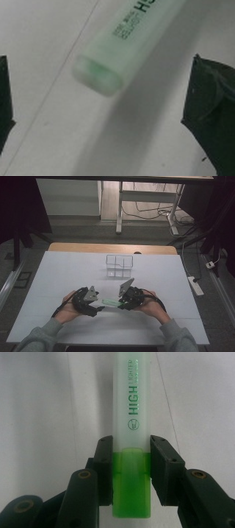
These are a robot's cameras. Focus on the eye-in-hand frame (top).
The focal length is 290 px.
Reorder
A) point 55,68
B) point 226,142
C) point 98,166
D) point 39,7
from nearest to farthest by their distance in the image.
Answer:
point 226,142 < point 98,166 < point 55,68 < point 39,7

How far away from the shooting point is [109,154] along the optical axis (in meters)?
0.15

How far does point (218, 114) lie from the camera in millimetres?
95

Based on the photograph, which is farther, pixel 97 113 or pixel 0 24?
pixel 0 24

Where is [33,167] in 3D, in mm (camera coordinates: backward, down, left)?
(-152, 44, 46)

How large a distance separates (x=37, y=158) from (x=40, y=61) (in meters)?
0.06

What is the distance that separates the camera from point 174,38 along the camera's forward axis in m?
0.18

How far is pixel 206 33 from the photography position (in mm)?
181

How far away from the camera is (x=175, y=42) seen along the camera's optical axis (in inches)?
7.07

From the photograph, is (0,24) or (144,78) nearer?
(144,78)

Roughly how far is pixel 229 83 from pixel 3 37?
5.92 inches

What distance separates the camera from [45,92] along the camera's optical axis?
0.17 meters

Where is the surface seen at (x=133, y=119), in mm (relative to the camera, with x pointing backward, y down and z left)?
(-161, 18, -8)

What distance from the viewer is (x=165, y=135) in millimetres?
156

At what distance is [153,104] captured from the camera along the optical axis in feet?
0.54

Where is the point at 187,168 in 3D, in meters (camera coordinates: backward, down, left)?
(-0.149, 0.041, -0.035)

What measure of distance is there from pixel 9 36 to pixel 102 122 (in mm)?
89

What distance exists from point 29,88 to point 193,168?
0.10 m

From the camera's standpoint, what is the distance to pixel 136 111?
163 millimetres

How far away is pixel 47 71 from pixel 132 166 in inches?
3.01

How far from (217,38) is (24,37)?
12.0 centimetres

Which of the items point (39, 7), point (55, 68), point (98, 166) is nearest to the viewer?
point (98, 166)

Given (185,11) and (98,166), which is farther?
(185,11)
